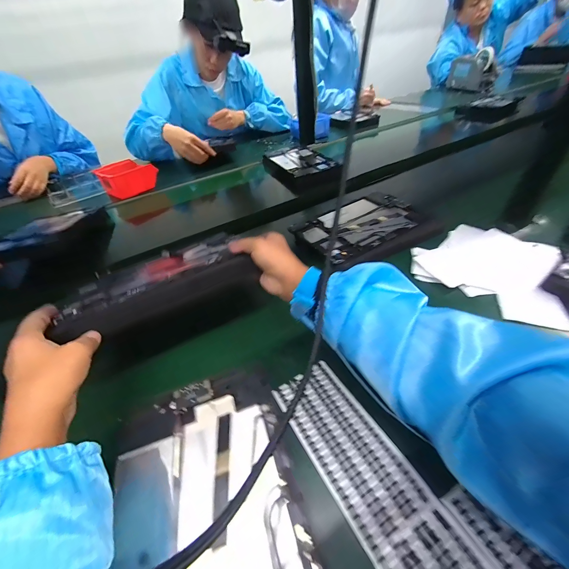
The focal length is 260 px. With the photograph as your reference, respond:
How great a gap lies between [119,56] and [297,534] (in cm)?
222.6

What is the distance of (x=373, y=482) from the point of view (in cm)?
22.9

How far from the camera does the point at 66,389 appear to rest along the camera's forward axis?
0.200m

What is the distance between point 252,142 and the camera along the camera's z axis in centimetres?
102.7

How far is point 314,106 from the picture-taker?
841 mm

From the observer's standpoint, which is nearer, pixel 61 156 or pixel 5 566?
pixel 5 566

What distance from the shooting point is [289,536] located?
194 mm

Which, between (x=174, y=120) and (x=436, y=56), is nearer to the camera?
(x=174, y=120)

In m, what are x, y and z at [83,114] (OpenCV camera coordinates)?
(-1.283, -1.088, 1.690)

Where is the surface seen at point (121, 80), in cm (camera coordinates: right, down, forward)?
(-99.7, -125.2, 162.4)

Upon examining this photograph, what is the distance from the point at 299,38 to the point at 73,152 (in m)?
0.831

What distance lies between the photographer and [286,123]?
998 mm

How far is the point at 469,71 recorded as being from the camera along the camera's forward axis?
1.258 metres

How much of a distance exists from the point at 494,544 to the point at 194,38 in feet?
4.105

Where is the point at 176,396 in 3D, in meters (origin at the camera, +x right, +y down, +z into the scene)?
(-0.113, 0.117, 0.276)

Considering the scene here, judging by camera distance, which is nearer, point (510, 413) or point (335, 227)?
point (510, 413)

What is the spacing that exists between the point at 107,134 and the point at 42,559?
2.283 metres

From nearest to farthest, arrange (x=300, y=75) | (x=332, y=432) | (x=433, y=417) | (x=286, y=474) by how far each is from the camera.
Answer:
(x=433, y=417)
(x=286, y=474)
(x=332, y=432)
(x=300, y=75)

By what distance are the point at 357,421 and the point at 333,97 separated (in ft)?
4.427

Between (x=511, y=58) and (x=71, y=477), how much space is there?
2594mm

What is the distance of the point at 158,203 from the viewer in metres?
0.761

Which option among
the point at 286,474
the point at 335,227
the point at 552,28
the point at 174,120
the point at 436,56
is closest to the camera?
the point at 286,474

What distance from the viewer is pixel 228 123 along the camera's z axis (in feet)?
3.044
